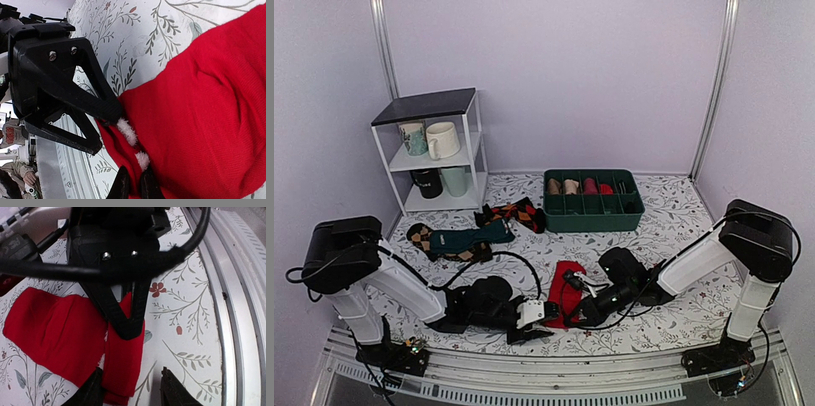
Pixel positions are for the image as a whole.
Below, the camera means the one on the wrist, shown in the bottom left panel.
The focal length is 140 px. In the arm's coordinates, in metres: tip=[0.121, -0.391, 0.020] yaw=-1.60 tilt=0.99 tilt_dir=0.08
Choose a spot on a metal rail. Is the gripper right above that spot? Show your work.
Metal rail: at (237, 310)
Spot straight below the gripper: (133, 376)
Error right in the picture ≈ 0.105 m
Error up in the picture ≈ 0.050 m
Picture right, in the arm's axes = (cos(yaw), sin(yaw)) = (cos(-1.60), sin(-1.60)) = (-0.029, -1.000)
Picture up, in the arm's axes = (-sin(yaw), cos(yaw)) = (1.000, -0.029)
Move = error right × picture right + error up × picture up = 0.105 × (-0.029, -1.000) + 0.050 × (1.000, -0.029) = (0.047, -0.106) m
Goal = tip + move = (0.121, -0.391) + (0.047, -0.106) = (0.168, -0.497) m
Distance to move = √(0.047² + (-0.106)²) = 0.116 m
Lined up (within 0.02 m)? 0.116 ≥ 0.02, so no
